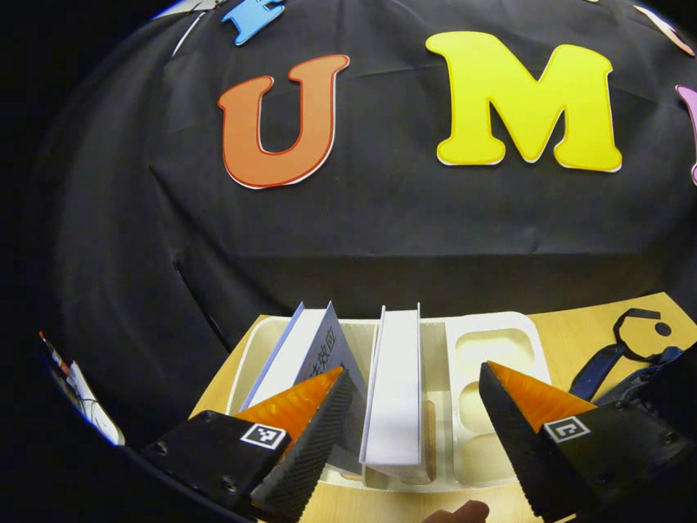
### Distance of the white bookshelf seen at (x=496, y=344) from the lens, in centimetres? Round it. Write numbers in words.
twenty-three centimetres

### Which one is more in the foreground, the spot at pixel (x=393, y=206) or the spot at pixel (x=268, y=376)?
the spot at pixel (x=268, y=376)

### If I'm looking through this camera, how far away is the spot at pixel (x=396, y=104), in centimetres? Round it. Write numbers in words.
thirty-five centimetres

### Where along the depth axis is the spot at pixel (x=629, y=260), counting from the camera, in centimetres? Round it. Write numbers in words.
twenty-nine centimetres

